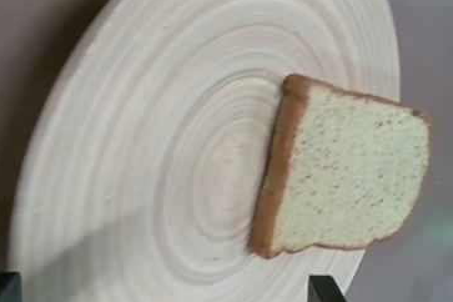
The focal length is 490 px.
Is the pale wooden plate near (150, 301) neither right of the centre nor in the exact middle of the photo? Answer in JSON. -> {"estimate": "yes"}
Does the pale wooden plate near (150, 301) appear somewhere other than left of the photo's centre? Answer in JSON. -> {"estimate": "no"}
